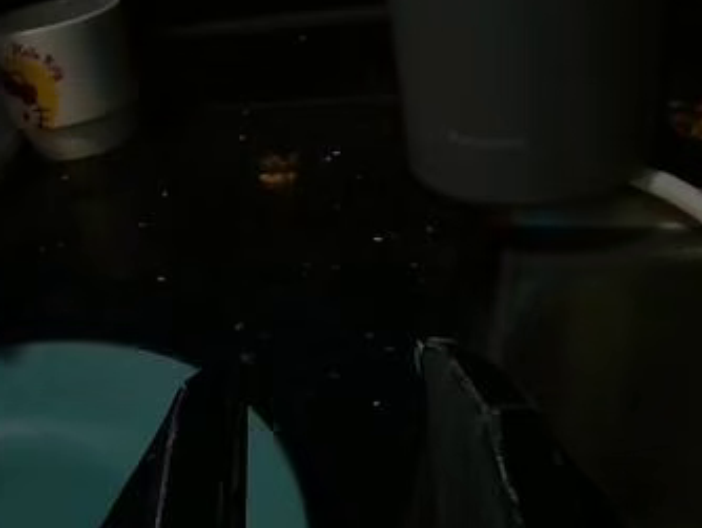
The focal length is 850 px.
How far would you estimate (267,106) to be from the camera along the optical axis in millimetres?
527

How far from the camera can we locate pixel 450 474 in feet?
0.309

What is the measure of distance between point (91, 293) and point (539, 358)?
0.652 ft

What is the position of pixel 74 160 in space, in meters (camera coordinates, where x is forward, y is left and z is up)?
(0.499, 0.167, 0.063)

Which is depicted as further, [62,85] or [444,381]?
[62,85]

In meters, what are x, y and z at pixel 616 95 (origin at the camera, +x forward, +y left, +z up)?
(0.355, -0.108, 0.069)

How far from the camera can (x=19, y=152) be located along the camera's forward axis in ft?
1.649

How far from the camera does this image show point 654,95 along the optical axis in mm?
372

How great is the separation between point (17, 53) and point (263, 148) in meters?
0.150

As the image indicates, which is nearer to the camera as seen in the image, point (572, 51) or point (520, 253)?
point (572, 51)

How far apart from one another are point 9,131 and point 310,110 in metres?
0.184

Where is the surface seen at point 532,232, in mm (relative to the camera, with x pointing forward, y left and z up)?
(404, -84, 16)

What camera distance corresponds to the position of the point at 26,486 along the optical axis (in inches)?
10.18

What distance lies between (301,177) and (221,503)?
364mm

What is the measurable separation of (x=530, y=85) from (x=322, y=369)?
145 millimetres

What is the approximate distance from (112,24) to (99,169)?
8.5 cm

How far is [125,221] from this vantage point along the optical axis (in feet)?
1.373

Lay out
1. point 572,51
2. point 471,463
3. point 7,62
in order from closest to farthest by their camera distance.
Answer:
point 471,463, point 572,51, point 7,62

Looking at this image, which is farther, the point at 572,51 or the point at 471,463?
the point at 572,51

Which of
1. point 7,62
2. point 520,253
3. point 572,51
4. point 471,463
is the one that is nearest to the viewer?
point 471,463

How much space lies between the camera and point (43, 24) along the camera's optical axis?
0.506 metres

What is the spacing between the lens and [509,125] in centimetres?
35.7

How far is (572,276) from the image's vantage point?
0.393 m
